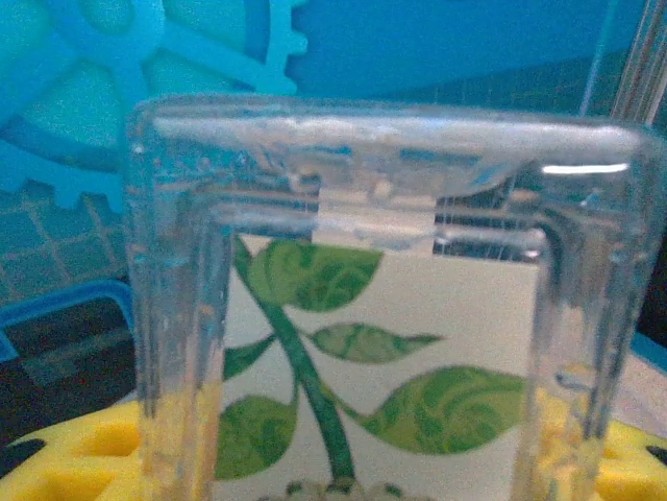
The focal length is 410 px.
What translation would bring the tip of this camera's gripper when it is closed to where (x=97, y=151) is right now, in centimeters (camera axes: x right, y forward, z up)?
(-17.8, 20.8, 10.7)

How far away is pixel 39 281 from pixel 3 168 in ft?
0.305

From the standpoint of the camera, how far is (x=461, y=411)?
0.161ft

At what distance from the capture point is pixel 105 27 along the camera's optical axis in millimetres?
270

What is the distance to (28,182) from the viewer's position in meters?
0.289

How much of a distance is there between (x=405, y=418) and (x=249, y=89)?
1.083 ft

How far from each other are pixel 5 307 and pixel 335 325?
377 millimetres

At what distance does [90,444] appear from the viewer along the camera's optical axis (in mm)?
62

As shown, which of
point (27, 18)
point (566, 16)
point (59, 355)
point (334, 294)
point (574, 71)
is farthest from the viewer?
point (574, 71)

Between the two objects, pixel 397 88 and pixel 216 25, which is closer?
pixel 216 25

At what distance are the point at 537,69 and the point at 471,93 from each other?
0.096m

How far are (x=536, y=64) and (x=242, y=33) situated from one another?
0.338 meters

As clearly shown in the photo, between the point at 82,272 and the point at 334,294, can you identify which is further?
the point at 82,272

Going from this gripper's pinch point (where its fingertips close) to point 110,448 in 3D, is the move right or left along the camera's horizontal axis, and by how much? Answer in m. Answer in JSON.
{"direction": "left", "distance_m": 0.036}

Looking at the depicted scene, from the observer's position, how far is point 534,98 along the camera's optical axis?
481 mm

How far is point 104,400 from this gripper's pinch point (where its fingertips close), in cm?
40.2

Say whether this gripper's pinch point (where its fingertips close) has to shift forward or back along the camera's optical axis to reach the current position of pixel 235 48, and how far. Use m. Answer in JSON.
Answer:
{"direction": "forward", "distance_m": 0.219}

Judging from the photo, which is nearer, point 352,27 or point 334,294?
point 334,294

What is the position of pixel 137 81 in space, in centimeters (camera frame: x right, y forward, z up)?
(-14.3, 29.3, 12.2)

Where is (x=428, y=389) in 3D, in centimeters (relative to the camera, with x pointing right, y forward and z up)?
(1.2, 5.0, -1.7)

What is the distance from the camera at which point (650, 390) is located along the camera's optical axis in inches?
21.73

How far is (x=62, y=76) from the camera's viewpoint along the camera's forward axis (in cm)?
27.1

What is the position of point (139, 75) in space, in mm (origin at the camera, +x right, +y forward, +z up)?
(-141, 291, 126)

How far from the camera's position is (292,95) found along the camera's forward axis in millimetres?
350

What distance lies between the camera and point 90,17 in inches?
10.39

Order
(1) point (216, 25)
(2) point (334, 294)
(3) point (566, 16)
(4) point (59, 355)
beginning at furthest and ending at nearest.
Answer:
1. (3) point (566, 16)
2. (4) point (59, 355)
3. (1) point (216, 25)
4. (2) point (334, 294)
